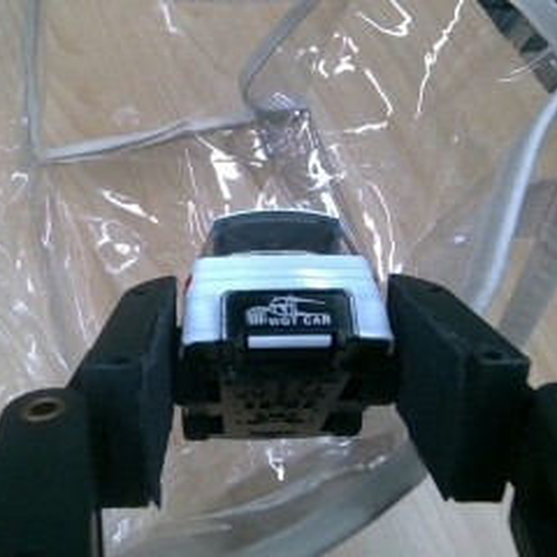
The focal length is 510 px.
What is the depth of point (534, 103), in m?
0.39
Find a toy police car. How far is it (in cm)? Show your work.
Location: (284, 372)
Endpoints: (182, 327), (386, 321)
Size in pixels = √((386 − 182)² + (327 − 321)²) = 204 px
Physical size ≈ 3.8 cm
Distance from the camera = focal length × physical size / size in pixels = 510 × 3.8 / 204 = 9.5 cm
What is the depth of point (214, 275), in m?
0.10
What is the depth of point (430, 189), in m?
0.35
